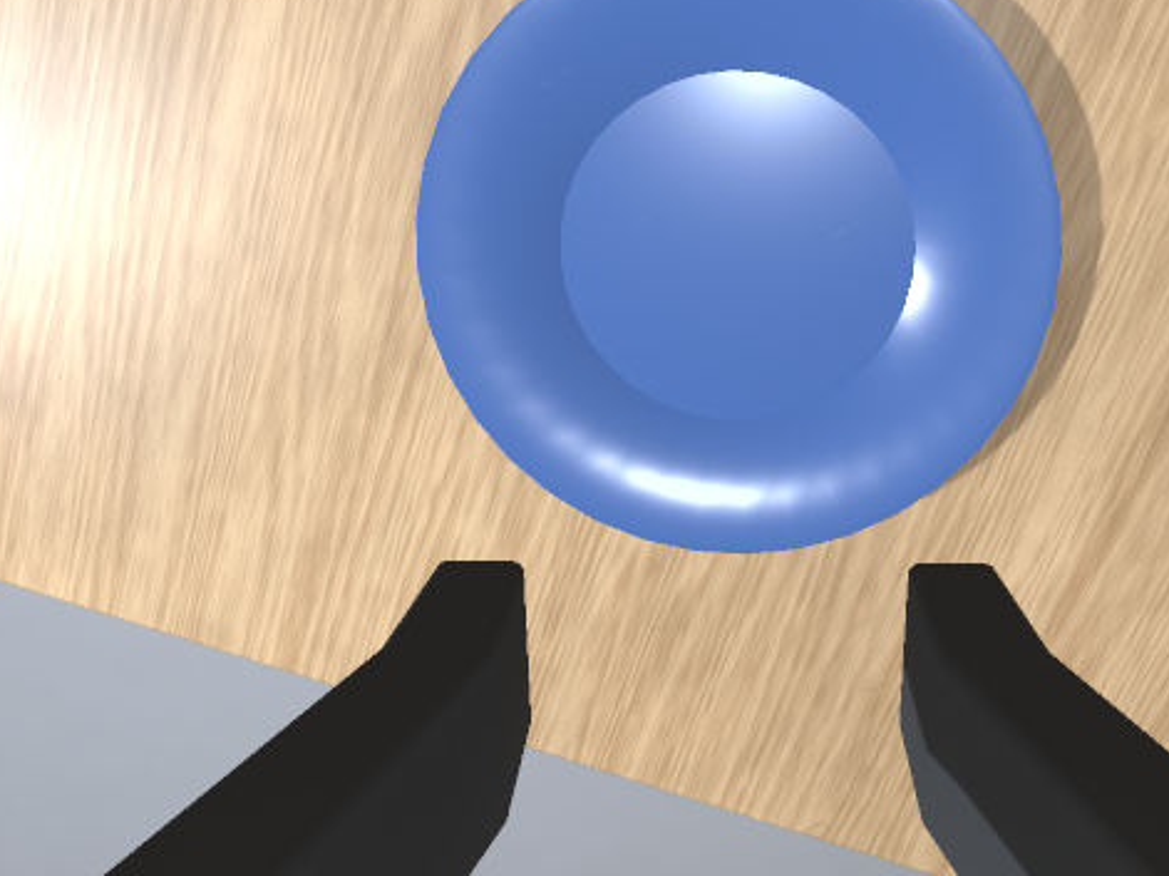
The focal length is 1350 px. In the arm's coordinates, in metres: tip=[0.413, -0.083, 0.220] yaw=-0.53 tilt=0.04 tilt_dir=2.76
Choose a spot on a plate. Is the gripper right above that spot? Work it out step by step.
Plate: pixel (738, 251)
Going straight down, the gripper lands at: (755, 209)
Gap right in the image: about -0.004 m
Gap up in the image: about -0.013 m
Image right, in the arm's axes = (cos(yaw), sin(yaw)) = (cos(-0.53), sin(-0.53)) = (0.863, -0.506)
Image up, in the arm's axes = (-sin(yaw), cos(yaw)) = (0.506, 0.863)
Move = gap right * image right + gap up * image up = -0.004 * (0.863, -0.506) + (-0.013) * (0.506, 0.863) = (-0.010, -0.009) m
Target = tip + move = (0.413, -0.083) + (-0.010, -0.009) = (0.403, -0.092) m
Length of the move = sqrt((-0.010)^2 + (-0.009)^2) = 0.013 m
Lined up (within 0.02 m)? 0.013 < 0.02, so yes
